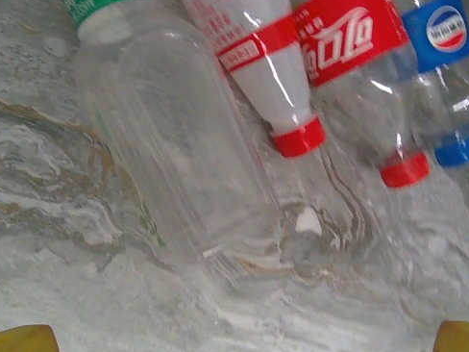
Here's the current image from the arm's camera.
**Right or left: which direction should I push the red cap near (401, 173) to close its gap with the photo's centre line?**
left

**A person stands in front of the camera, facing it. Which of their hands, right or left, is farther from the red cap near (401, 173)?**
right

